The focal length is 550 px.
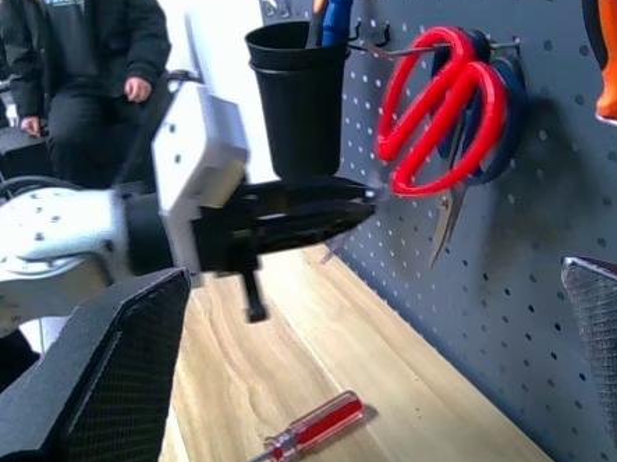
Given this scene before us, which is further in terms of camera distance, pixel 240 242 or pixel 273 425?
pixel 273 425

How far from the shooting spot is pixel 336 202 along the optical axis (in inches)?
12.79

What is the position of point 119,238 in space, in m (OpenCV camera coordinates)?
(-0.099, 0.004, 0.289)

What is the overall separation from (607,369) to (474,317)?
39.0 cm

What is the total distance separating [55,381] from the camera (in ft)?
0.213

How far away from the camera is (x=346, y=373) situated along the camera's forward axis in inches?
19.87

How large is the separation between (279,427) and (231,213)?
9.65 inches

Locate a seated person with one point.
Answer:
(75, 13)

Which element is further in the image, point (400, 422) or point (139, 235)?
point (400, 422)

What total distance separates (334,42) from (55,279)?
0.270 m

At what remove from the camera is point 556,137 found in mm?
300

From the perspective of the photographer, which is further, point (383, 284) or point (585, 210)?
point (383, 284)

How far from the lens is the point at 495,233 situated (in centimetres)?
39.3

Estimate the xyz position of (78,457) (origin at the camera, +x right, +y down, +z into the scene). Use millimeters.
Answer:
(-26, 25, 61)

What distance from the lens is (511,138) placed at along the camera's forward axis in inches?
12.06

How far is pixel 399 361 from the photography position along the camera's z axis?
0.506 m

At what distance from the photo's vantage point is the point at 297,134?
470 mm

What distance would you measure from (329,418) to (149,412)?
0.392 m
